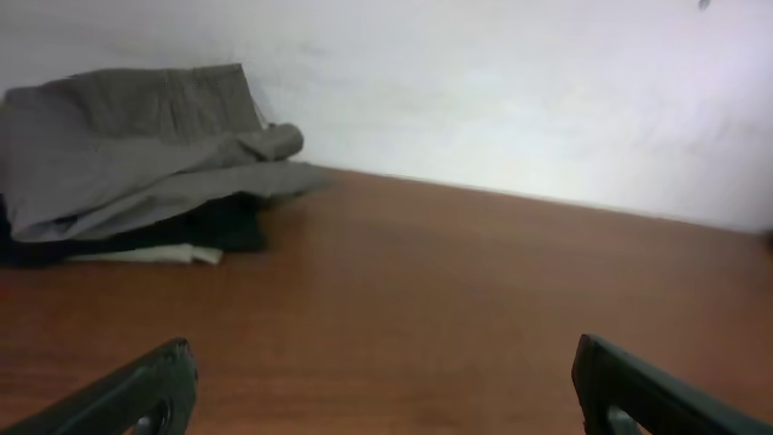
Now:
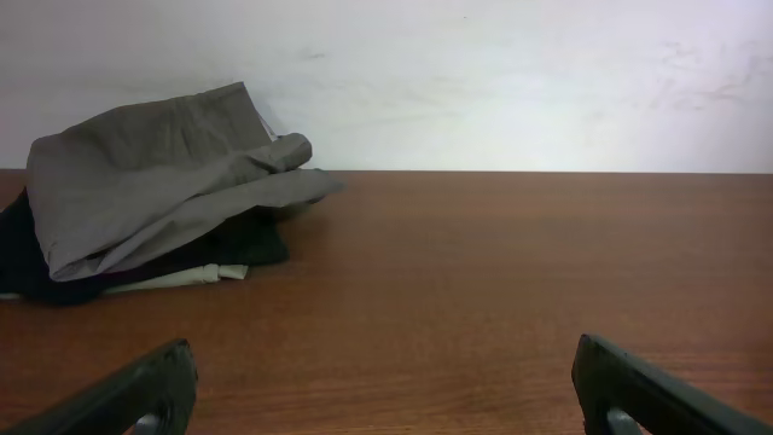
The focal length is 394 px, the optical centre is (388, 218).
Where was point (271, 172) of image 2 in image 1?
[259, 159]
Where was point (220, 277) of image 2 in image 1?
[193, 259]
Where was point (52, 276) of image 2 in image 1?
[14, 235]
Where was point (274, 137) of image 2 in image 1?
[266, 124]
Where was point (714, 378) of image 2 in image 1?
hidden
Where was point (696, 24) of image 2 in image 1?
[681, 79]
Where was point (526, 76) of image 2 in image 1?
[519, 102]
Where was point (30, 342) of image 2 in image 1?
out of view
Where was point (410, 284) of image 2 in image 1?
[383, 290]
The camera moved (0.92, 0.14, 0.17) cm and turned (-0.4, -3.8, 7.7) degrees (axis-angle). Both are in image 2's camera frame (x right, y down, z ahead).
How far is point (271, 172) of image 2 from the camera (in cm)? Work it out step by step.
Same point in image 1: (259, 159)
Lens distortion: small
With the camera's turn undone = (259, 159) rotated by (0.4, 3.8, -7.7) degrees = (280, 173)
Disparity in x = 280 - 271 = 9 px, too small to triangulate
Depth ~ 40.3 cm
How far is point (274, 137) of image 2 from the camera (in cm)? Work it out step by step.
Same point in image 1: (266, 124)
Lens distortion: small
With the camera's turn undone = (266, 124) rotated by (0.4, 3.8, -7.7) degrees = (282, 138)
Disparity in x = 282 - 274 = 8 px, too small to triangulate
Depth ~ 52.4 cm
